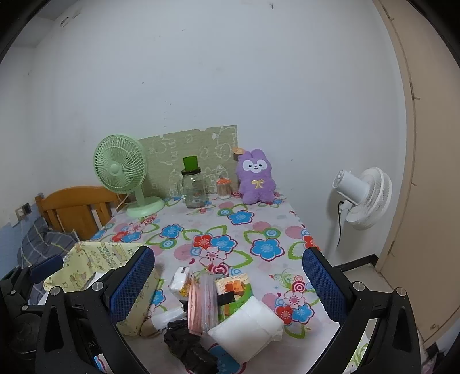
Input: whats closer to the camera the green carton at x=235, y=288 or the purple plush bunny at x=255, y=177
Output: When the green carton at x=235, y=288 and the purple plush bunny at x=255, y=177 are compared by distance to the camera, the closer is the green carton.
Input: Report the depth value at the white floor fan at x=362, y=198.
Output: The white floor fan at x=362, y=198 appears at a camera distance of 58.7 cm.
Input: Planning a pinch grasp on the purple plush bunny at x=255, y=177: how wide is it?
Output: The purple plush bunny at x=255, y=177 measures 12.6 cm across.
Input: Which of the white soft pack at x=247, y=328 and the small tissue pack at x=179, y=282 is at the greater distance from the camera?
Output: In this photo, of the white soft pack at x=247, y=328 and the small tissue pack at x=179, y=282, the more distant one is the small tissue pack.
